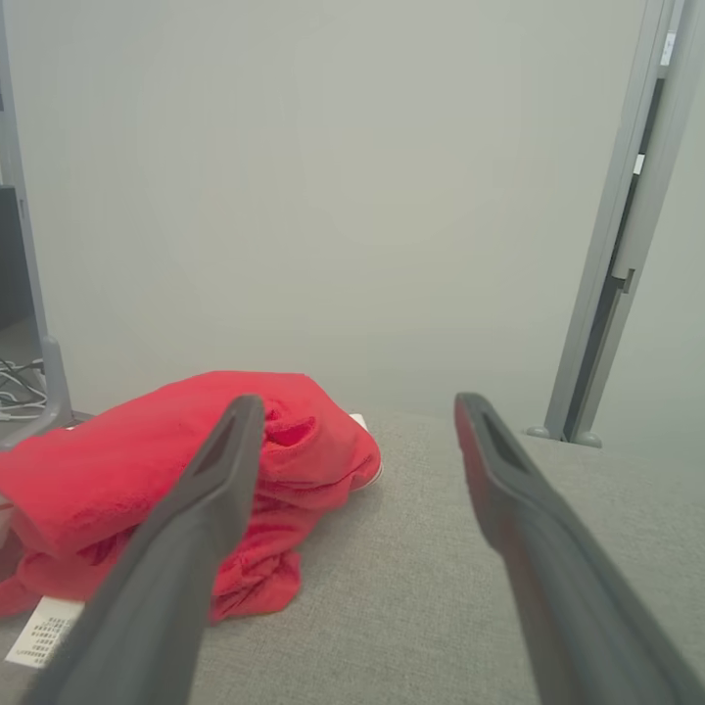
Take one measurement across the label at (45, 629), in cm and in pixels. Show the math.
Physical size ≈ 3.3 cm
Edge pixels: (24, 665), (64, 600)
Apparent size = √((64 − 24)² + (665 − 600)²) = 76 px
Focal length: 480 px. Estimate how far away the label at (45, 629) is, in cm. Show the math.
Distance from the camera = focal length × physical size / apparent size = 480 × 3.3 / 76 = 20.8 cm
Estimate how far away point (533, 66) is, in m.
0.606
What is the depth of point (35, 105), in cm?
78.2
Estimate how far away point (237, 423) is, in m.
0.095
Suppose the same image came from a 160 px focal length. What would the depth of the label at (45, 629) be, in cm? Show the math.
Distance from the camera = focal length × physical size / apparent size = 160 × 3.3 / 76 = 6.9 cm
